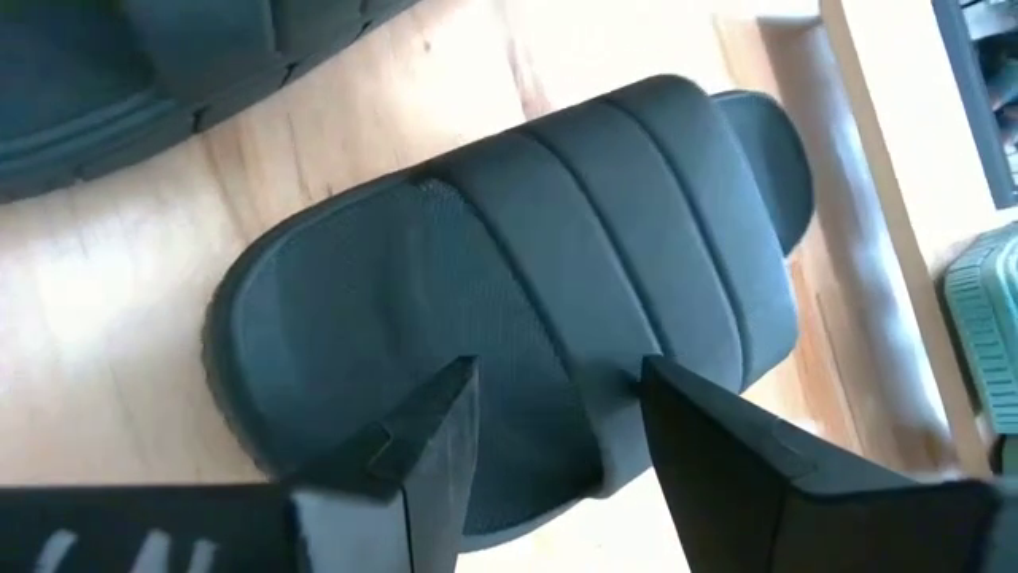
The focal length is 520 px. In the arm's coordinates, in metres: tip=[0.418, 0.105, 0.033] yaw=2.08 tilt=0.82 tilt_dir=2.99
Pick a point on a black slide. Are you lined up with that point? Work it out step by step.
Black slide: pixel (567, 252)
Going straight down, the gripper lands at: (553, 376)
Error right in the picture ≈ 0.001 m
Error up in the picture ≈ 0.027 m
Picture right, in the arm's axes = (cos(yaw), sin(yaw)) = (cos(2.08), sin(2.08)) = (-0.487, 0.873)
Picture up, in the arm's axes = (-sin(yaw), cos(yaw)) = (-0.873, -0.487)
Move = error right * picture right + error up * picture up = 0.001 * (-0.487, 0.873) + 0.027 * (-0.873, -0.487) = (-0.024, -0.012) m
Goal = tip + move = (0.418, 0.105) + (-0.024, -0.012) = (0.394, 0.093) m
Distance to move = sqrt((-0.024)^2 + (-0.012)^2) = 0.027 m
Lined up (within 0.02 m)? 0.027 >= 0.02, so no
